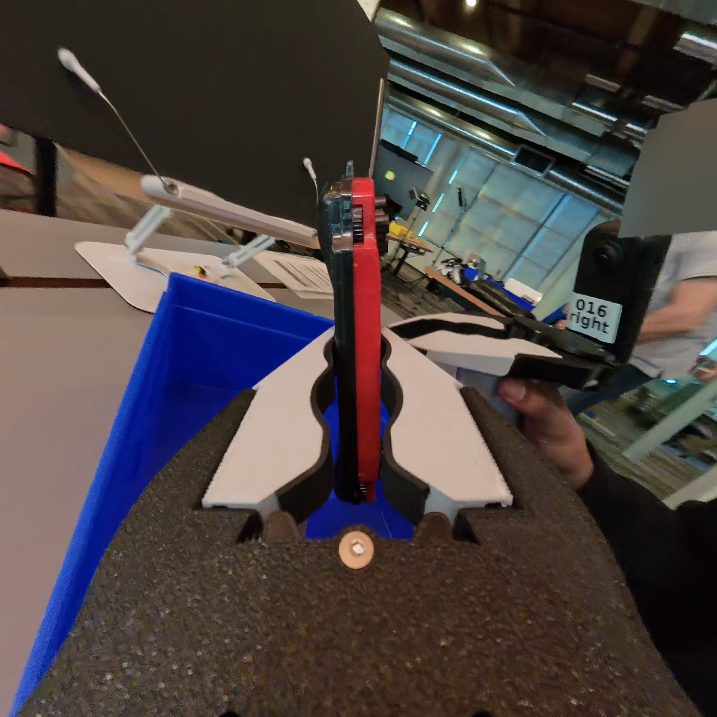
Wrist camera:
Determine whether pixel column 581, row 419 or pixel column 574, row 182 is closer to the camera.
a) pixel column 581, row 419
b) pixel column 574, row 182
a)
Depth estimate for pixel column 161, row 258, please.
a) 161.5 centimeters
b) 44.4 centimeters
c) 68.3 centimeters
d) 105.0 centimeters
b)
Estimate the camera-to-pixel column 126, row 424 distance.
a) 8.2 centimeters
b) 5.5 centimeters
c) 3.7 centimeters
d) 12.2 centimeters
d)
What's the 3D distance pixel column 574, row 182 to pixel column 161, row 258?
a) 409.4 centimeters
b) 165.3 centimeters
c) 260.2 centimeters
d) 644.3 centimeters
d)
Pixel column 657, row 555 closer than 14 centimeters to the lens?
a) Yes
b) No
b)
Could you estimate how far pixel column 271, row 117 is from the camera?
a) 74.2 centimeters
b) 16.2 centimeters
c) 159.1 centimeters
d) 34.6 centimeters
d)
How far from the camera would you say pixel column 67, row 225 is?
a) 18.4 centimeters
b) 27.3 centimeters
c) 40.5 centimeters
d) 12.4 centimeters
c)
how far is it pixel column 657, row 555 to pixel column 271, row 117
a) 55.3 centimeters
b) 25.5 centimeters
a)
